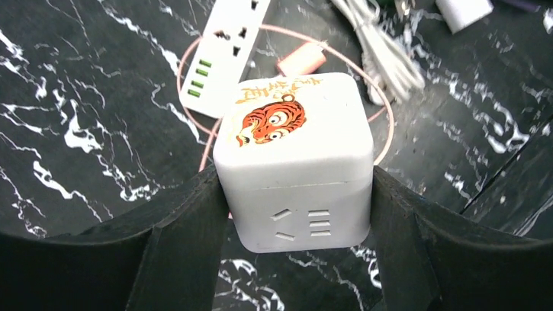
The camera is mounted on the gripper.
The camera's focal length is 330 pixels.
If the photo were flipped upside down, which of the white power strip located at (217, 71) or the white cube adapter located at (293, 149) would end up nearer the top edge?
=> The white cube adapter.
Comparing closeness to the camera, which of these claims is a mistake: the white power strip is nearer or the white cube adapter is nearer?
=> The white power strip is nearer.
Zoomed in at the bottom of this image and scrolling up, which of the white cube adapter or the white power strip comes into view first?
=> The white cube adapter.
A robot ignoring depth compares the image sizes of the white cube adapter and the white power strip. Would it overestimate or underestimate the true size of the white cube adapter relative to the white power strip?
=> Overestimate.
